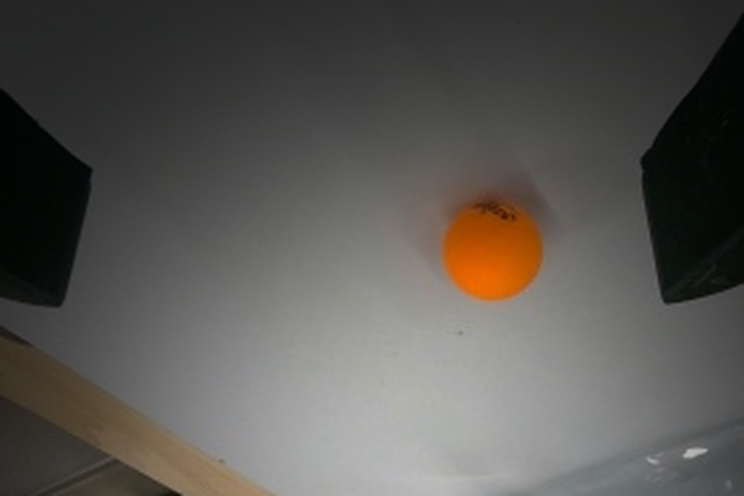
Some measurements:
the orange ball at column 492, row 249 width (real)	3.8 cm
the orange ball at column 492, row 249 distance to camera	21.2 cm
